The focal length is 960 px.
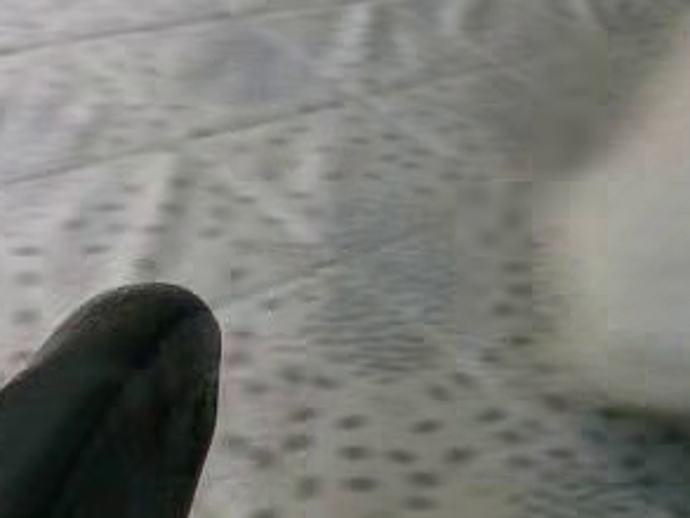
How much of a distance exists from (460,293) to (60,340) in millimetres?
270

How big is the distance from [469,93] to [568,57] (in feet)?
0.306

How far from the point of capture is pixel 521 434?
29.3cm

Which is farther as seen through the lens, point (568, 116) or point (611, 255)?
point (568, 116)

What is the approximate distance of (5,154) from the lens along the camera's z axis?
389 mm

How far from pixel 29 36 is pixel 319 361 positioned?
0.251m

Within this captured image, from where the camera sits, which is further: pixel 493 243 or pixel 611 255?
pixel 493 243

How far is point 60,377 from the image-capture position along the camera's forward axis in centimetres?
7.8

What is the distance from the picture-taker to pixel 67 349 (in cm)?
8.3

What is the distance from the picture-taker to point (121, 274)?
336 millimetres

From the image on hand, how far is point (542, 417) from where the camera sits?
0.300 meters

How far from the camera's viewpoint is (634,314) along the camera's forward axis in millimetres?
267

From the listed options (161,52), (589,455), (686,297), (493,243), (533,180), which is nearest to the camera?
(686,297)

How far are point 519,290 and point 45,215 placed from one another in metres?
0.174

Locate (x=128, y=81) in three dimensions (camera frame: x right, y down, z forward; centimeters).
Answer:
(-9.6, -8.0, 44.9)

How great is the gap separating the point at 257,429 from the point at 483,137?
21.8cm

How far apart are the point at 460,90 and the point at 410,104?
0.036 m

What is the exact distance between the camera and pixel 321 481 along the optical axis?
0.890 feet

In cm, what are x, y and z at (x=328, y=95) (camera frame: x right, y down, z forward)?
(-0.7, -7.8, 46.3)

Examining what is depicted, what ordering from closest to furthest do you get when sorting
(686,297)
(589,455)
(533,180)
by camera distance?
(686,297), (589,455), (533,180)

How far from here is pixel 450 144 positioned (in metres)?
0.441

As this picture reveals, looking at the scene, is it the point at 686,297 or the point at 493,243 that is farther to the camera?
the point at 493,243

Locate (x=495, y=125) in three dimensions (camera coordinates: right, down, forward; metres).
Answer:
(0.074, -0.065, 0.464)
